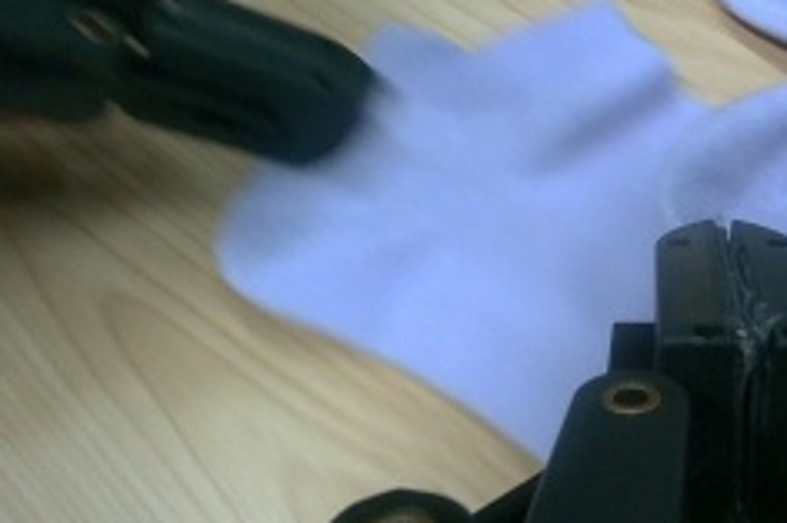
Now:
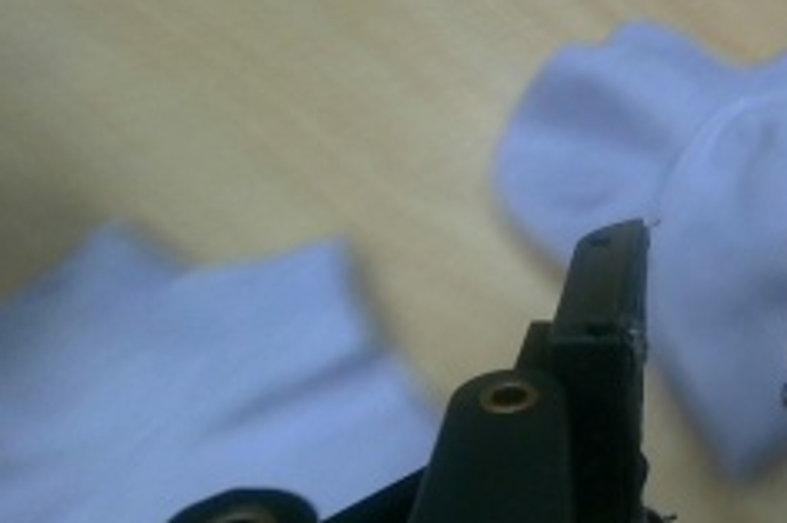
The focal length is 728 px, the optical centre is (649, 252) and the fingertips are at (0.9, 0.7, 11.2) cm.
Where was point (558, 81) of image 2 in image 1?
out of view
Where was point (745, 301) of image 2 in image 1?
out of view
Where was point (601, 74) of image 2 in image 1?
out of view
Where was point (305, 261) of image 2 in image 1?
[580, 21]
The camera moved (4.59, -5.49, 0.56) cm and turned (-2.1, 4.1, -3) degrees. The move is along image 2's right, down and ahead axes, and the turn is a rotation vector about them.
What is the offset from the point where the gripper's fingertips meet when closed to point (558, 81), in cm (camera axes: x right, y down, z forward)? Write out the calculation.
In image 1: out of view, so can't triangulate
Estimated depth ≈ 17.4 cm
Right of the camera = (x − centre x) × depth / focal length = (558 − 649) × 17.4 / 728 = -2.2 cm
Down from the camera = (y − centre y) × depth / focal length = (81 − 252) × 17.4 / 728 = -4.1 cm
From the fingertips = (right, down, depth) − fingertips = (-2.2, -4.1, 17.4) − (0.9, 0.7, 11.2) = (-3.1, -4.8, 6.2) cm
Between the fingers? no
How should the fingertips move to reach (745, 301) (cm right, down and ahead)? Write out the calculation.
In image 1: out of view, so can't triangulate
Estimated depth ≈ 14.7 cm
Right of the camera = (x − centre x) × depth / focal length = (745 − 649) × 14.7 / 728 = 1.9 cm
Down from the camera = (y − centre y) × depth / focal length = (301 − 252) × 14.7 / 728 = 1.0 cm
From the fingertips = (right, down, depth) − fingertips = (1.9, 1.0, 14.7) − (0.9, 0.7, 11.2) = (1.0, 0.3, 3.5) cm
Between the fingers? no
